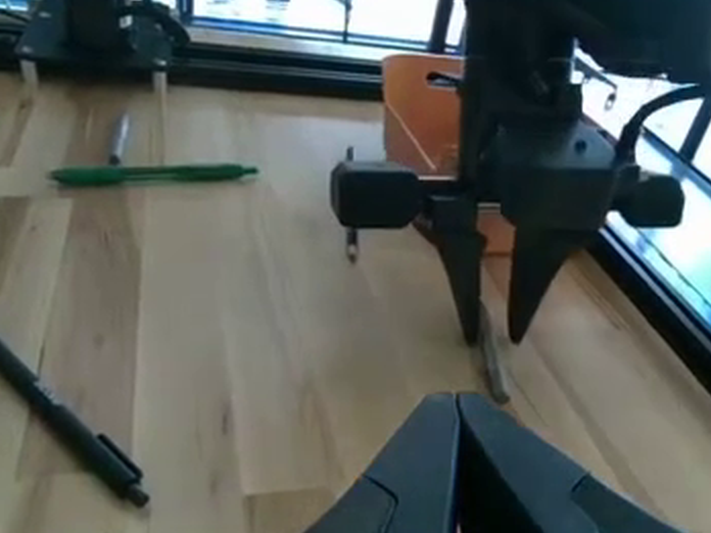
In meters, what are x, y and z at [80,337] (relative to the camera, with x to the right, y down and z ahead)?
(-0.138, 0.036, 0.341)

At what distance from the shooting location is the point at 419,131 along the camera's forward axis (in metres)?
0.58

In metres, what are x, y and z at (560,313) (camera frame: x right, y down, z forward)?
(0.134, 0.031, 0.422)

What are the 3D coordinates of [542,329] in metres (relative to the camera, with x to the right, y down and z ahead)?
(0.117, 0.039, 0.404)

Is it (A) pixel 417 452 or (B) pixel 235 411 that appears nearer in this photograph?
(A) pixel 417 452

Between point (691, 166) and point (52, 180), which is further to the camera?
point (691, 166)

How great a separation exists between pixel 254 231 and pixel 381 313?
111 millimetres

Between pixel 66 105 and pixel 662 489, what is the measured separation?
52.2 centimetres

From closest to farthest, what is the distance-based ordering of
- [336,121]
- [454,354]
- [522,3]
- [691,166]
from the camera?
[522,3] → [454,354] → [336,121] → [691,166]

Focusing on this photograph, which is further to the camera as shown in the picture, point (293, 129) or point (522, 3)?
point (293, 129)

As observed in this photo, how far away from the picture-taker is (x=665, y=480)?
0.31 metres

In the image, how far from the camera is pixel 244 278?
0.40 meters

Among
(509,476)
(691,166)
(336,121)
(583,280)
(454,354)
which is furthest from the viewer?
(691,166)

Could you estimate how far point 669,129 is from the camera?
3.41 metres

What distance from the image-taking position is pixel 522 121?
327mm

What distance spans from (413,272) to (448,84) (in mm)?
220

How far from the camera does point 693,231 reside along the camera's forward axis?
8.424ft

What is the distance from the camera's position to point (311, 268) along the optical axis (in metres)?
0.42

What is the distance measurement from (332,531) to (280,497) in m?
0.23

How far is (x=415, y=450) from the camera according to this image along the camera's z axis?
0.08 metres

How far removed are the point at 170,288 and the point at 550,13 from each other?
24.6 cm

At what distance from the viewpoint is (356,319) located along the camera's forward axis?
38.4 centimetres

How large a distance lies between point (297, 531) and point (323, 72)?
1.714ft
